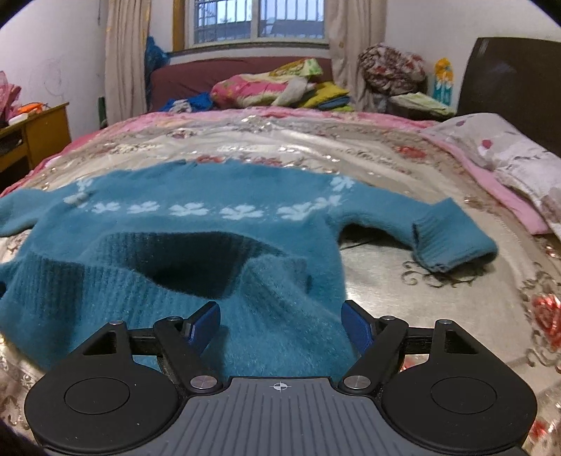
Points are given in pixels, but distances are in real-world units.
| Distance (pixel (250, 47), pixel (170, 167)) | 223 cm |
| farthest of pixel (189, 60) and pixel (437, 52) | Pixel (189, 60) |
| viewer distance to pixel (282, 267) | 15 cm |
| depth reading for pixel (103, 59) | 177 cm |
| depth reading for pixel (250, 47) | 194 cm |
| foreground pick, pixel (170, 167) vs pixel (143, 315) | Pixel (143, 315) |
| pixel (103, 59) ↔ pixel (282, 267) distance | 316 cm |
